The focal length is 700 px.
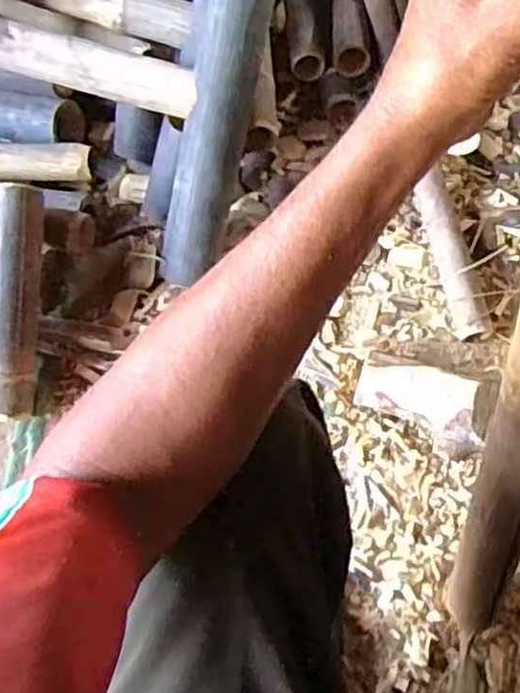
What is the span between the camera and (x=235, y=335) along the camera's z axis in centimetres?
32.4

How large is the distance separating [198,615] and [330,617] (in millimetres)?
92

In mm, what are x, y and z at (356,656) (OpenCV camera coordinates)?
(98, 307, 710)

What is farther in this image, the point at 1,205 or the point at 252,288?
the point at 1,205

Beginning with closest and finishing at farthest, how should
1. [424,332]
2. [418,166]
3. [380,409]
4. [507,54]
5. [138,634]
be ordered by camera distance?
[507,54]
[418,166]
[138,634]
[380,409]
[424,332]

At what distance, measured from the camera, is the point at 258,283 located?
0.320 m

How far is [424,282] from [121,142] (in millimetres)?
475

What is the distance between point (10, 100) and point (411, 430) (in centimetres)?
71.9

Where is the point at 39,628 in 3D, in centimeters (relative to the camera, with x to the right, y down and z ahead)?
(-7.5, 9.7, 25.8)

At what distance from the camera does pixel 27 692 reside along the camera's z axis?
0.244 metres

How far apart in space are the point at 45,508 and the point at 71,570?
3.8cm

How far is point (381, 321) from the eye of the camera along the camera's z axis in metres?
0.890

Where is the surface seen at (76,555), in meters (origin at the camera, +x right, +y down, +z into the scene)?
(-0.070, 0.081, 0.290)

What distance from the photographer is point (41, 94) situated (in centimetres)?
100.6

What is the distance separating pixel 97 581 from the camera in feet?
0.946

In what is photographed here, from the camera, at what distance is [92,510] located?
1.021 ft

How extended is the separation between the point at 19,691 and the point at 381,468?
591 millimetres

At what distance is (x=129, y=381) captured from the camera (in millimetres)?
341

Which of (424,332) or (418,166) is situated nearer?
(418,166)

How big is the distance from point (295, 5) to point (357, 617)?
0.897 metres

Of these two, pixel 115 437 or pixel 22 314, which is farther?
pixel 22 314

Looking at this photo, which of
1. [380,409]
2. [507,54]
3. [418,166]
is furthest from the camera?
[380,409]

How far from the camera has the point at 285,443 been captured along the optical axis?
41.5 cm
